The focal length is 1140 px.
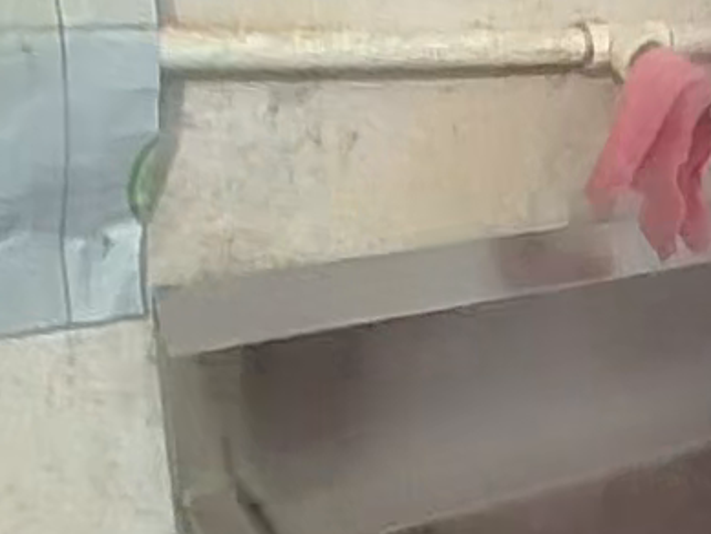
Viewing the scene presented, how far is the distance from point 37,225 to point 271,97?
0.15 meters

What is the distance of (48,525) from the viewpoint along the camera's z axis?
0.80m

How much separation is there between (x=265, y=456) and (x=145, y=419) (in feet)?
0.27

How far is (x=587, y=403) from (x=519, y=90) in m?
0.23

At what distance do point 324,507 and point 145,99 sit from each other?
0.28 m

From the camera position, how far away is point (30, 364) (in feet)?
2.45

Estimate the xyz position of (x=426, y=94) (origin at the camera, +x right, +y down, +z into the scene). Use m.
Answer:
(0.049, -0.113, 0.763)

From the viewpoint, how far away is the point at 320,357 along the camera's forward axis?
0.76 metres

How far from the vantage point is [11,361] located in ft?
2.43

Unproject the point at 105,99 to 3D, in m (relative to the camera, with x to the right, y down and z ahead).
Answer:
(-0.127, -0.090, 0.677)

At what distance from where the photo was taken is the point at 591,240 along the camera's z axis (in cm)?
82.2

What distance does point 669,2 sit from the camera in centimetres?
81.0

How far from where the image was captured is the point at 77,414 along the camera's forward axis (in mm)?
771

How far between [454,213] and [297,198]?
0.366 ft

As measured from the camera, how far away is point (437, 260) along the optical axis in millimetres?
787

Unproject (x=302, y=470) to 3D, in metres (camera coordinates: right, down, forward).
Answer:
(-0.030, 0.131, 0.766)

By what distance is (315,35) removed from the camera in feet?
2.29

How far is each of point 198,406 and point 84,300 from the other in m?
0.09
